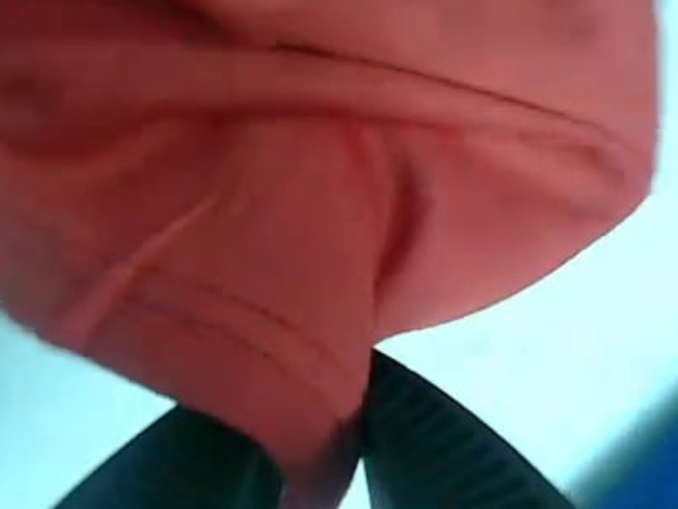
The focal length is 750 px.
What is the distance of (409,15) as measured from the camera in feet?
0.491

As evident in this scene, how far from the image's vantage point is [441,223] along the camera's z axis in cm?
15.6

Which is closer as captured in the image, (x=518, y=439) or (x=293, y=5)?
(x=293, y=5)

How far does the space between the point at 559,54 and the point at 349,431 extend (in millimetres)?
88

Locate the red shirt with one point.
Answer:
(290,133)

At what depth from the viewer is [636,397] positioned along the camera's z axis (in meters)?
0.188

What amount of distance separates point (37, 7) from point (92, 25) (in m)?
0.011

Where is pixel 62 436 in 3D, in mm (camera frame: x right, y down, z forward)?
(-67, 44, 187)

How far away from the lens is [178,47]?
5.79 inches

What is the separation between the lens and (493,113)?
153 millimetres

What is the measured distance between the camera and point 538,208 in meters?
0.161

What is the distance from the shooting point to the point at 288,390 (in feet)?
0.387

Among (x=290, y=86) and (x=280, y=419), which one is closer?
(x=280, y=419)

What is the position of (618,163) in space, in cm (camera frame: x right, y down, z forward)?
(6.1, -2.0, 16.2)

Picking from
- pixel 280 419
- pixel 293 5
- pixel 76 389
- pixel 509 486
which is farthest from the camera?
pixel 76 389

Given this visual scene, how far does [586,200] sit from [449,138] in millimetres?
35

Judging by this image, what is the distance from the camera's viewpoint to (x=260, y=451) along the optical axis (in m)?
0.109

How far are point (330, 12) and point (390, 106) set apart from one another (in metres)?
0.022
